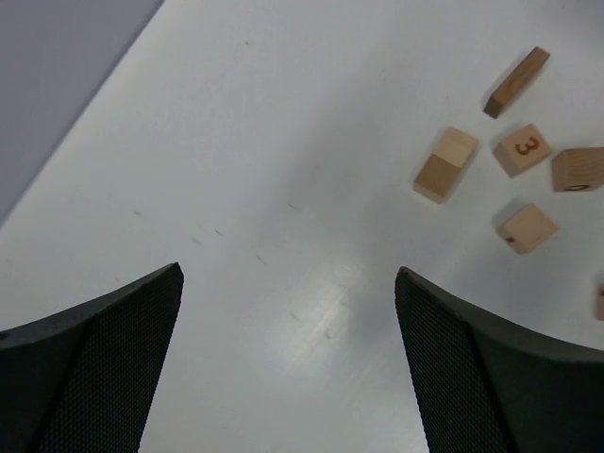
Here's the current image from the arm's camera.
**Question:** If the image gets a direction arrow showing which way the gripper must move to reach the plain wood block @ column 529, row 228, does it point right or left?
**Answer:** right

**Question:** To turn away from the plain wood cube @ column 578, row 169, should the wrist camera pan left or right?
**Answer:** left

